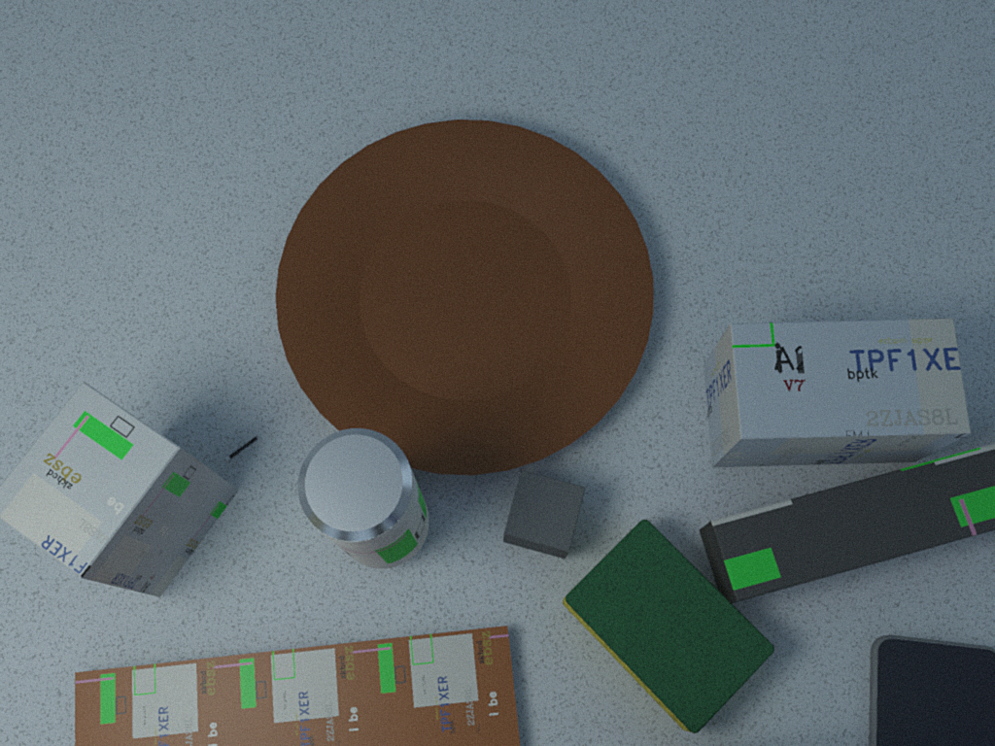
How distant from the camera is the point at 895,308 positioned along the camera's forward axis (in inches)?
25.86

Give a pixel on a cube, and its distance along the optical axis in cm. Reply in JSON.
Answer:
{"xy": [543, 514], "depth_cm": 58.5}

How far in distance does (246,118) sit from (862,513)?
1.468ft

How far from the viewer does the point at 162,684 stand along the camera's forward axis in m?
0.58

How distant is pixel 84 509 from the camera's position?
0.50 m

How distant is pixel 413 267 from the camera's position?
66.0 cm

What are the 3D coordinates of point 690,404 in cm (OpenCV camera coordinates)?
(11.5, 1.9, 64.0)

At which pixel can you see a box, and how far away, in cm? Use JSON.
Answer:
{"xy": [112, 496], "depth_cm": 50.3}

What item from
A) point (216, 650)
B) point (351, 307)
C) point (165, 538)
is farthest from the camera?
point (351, 307)

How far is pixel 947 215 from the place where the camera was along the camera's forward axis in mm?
674

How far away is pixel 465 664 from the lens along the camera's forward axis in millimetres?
587

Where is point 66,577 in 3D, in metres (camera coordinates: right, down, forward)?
(-0.246, 0.117, 0.612)

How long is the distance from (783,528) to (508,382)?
7.02 inches

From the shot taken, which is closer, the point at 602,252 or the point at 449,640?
the point at 449,640

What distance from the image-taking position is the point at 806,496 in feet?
1.92

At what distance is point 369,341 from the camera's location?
64.7 cm

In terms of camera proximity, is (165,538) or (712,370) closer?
(165,538)

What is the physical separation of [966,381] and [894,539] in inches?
4.97

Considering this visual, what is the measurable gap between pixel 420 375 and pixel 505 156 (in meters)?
0.15
